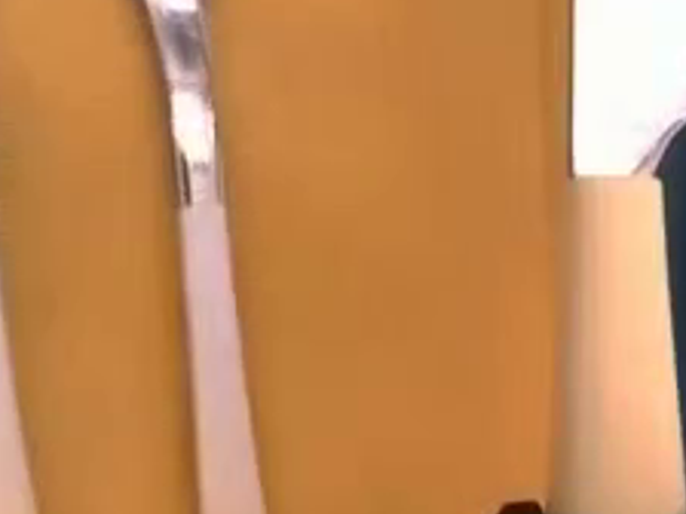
Seen from the camera, the napkin @ (x=399, y=261) lies at a depth of 13.6 cm.
Out of pixel (x=546, y=22) and pixel (x=632, y=338), closest to the camera is pixel (x=632, y=338).
Measured from the camera, the knife @ (x=620, y=414) is 9.2 cm away.
Judging by eye, pixel (x=601, y=276) is 9.4 cm from the camera.
The napkin @ (x=399, y=261) lies at a distance from the knife @ (x=620, y=414) of about 5.0 cm.
